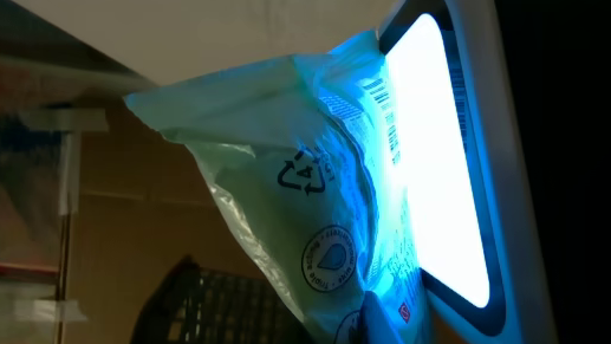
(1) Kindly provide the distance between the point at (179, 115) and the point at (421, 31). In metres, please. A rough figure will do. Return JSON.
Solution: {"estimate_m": 0.06}
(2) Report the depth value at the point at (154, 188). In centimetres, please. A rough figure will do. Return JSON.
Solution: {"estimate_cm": 91}
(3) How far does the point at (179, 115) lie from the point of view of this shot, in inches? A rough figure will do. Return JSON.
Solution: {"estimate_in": 4}
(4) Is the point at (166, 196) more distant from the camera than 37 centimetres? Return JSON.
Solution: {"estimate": true}
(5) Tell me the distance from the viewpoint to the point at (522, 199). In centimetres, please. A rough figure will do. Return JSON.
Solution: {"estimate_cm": 7}
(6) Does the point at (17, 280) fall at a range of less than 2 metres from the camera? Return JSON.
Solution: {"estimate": true}
